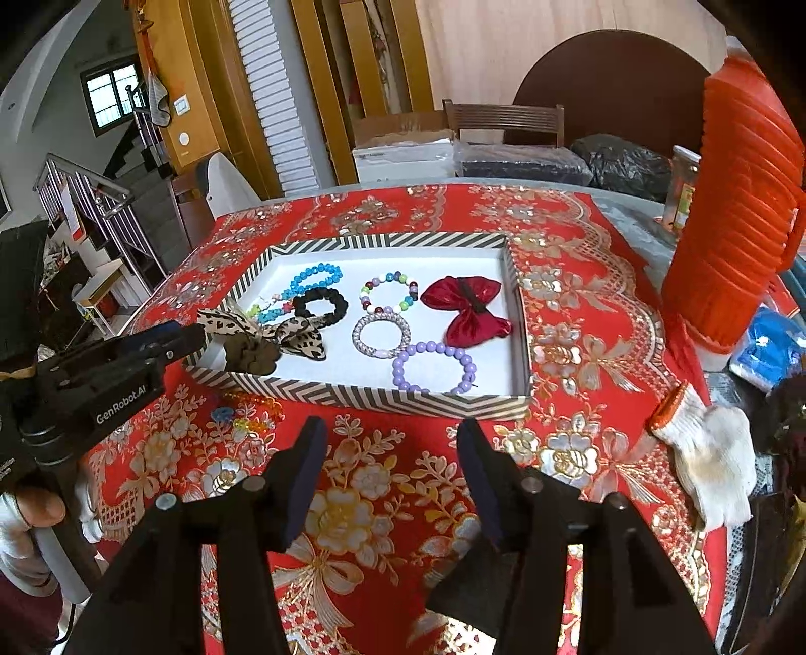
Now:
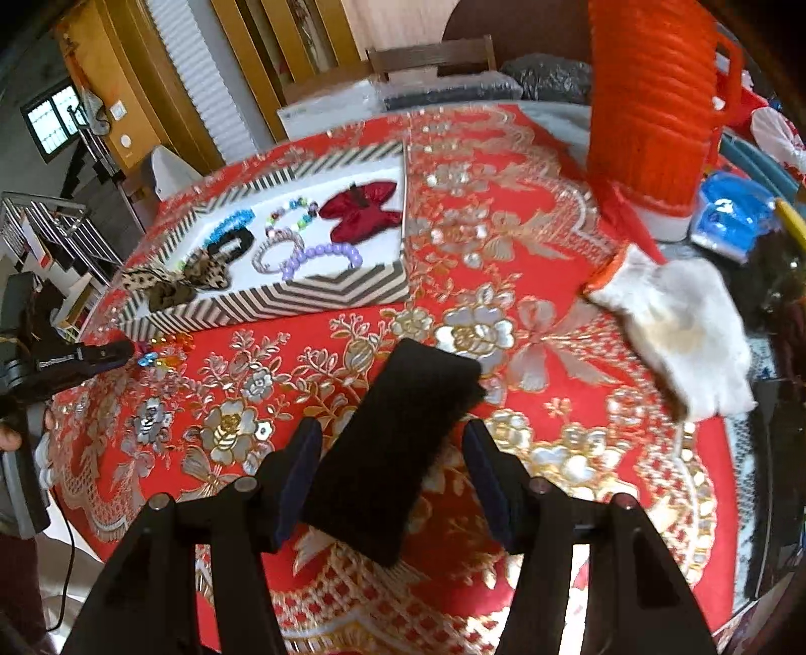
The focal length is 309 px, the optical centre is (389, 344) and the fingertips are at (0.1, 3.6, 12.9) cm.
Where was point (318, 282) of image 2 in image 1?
[452, 399]
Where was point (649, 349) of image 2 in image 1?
[688, 478]
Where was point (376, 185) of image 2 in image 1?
[483, 282]
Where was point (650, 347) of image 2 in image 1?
[688, 477]
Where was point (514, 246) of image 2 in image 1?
[601, 374]
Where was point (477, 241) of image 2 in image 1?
[573, 366]
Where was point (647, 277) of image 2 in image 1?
[697, 419]
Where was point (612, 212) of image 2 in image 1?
[676, 346]
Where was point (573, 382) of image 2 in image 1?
[633, 502]
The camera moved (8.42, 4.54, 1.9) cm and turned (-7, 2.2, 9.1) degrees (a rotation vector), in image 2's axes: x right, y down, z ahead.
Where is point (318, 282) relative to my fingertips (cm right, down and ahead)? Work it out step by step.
Same point in image 1: (452, 399)
Lens distortion: small
Without the rotation = (452, 399) rotated by (7, -2.2, -9.1) degrees = (444, 351)
Disparity in x = 444 - 318 = 126 px
Pixels from centre = 444 - 389 = 55 px
Depth = (focal length · move right - pixels from centre · move ahead) / disparity = (309 · 8.42 - 55 · 1.9) / 126 = (2601.78 - 104.5) / 126 = 2497.28 / 126 = 19.8 cm
Right of the camera ≈ -4.7 cm
Down from the camera ≈ -4.1 cm
From the fingertips = (right, down, depth) - fingertips = (-4.7, -4.1, 19.8) - (0.1, 3.6, 12.9) = (-4.8, -7.7, 6.9) cm
Would closing now pinch that exact spot? no
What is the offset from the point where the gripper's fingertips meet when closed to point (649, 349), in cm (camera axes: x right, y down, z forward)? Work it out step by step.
Same point in image 1: (688, 478)
Lens distortion: too large to triangulate
Depth by eye ≈ 13.3 cm
Right of the camera ≈ 15.2 cm
Down from the camera ≈ 0.3 cm
From the fingertips = (right, down, depth) - fingertips = (15.2, 0.3, 13.3) - (0.1, 3.6, 12.9) = (15.1, -3.3, 0.4) cm
Would closing now pinch that exact spot? no
